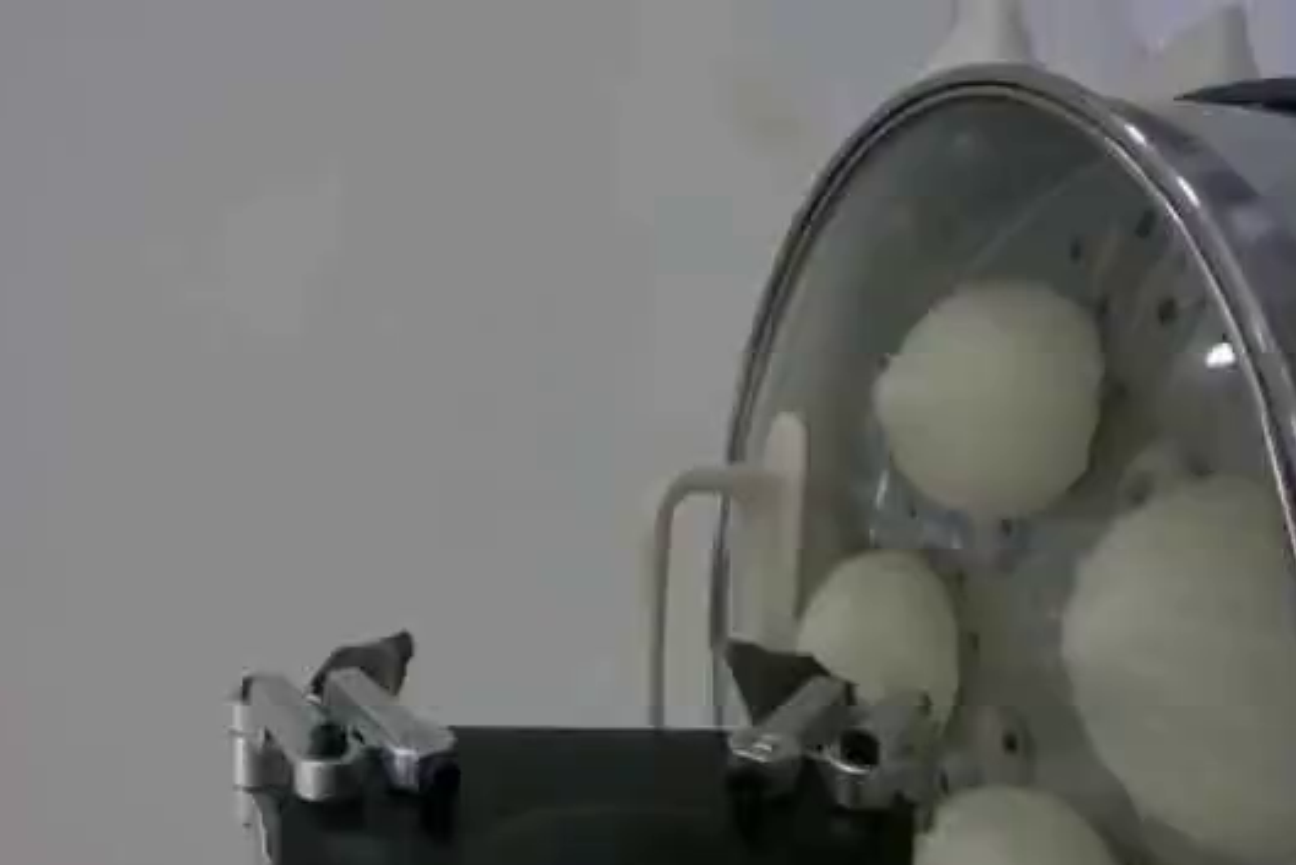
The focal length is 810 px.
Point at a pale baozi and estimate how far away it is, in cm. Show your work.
Location: (990, 381)
Edge pixels: (931, 499), (1064, 299)
Size in pixels = √((1064 − 931)² + (499 − 299)²) = 240 px
True size ≈ 7.2 cm
Distance from the camera = focal length × true size ÷ size in pixels = 810 × 7.2 ÷ 240 = 24.3 cm
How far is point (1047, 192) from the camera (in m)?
0.245
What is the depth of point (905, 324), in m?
0.309
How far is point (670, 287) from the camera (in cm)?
56.9
